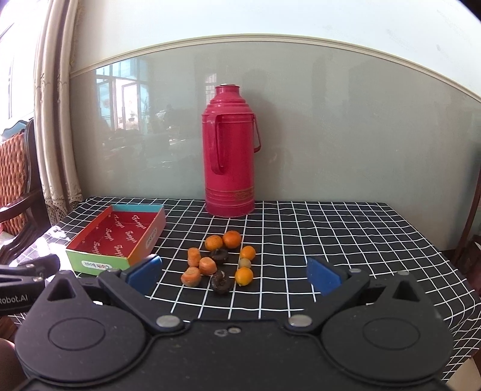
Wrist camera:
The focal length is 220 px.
(1) I'm about to grab the dark fruit at (221, 283). How wide is it? In centimetres, please. A rough figure will do. Digits only.
Solution: 4
(2) depth of the dark fruit at (221, 283)
In centimetres, please. A rough figure will do. Digits only.
Solution: 36
